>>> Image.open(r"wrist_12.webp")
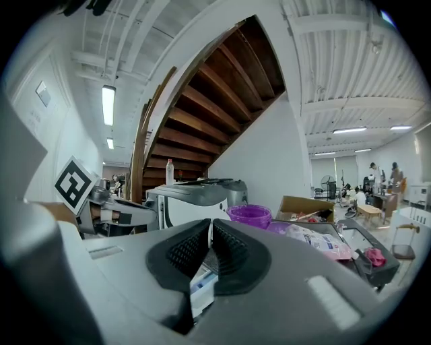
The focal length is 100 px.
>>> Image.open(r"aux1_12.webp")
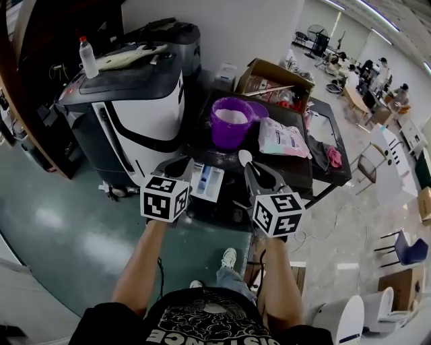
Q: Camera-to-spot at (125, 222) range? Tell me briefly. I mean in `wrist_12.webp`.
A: Approximately 0.13 m.
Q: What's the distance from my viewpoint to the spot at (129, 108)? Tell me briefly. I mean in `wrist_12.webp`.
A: Approximately 1.55 m.
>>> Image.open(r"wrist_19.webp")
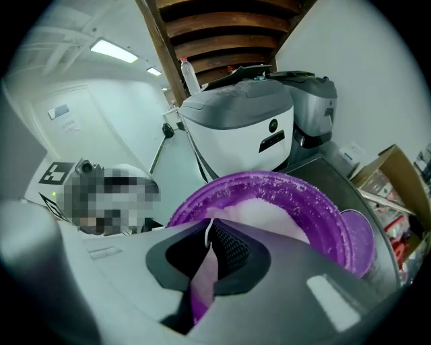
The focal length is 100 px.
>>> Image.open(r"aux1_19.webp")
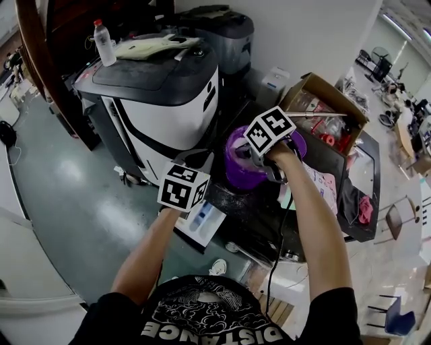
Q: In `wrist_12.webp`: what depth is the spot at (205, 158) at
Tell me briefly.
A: 1.93 m, roughly.
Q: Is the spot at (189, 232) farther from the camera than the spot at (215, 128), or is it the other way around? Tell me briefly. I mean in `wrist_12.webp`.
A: The spot at (215, 128) sits farther back.
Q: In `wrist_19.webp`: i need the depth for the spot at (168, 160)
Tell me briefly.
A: It's 2.31 m away.
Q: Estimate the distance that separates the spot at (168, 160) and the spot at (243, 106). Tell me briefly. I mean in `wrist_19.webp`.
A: About 2.36 m.
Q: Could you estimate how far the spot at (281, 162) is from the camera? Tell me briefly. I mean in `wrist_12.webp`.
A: That's 1.31 m.
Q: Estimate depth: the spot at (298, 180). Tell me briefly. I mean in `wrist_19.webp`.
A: 0.08 m from the camera.
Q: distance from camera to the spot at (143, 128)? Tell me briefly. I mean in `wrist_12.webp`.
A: Depth: 1.26 m.
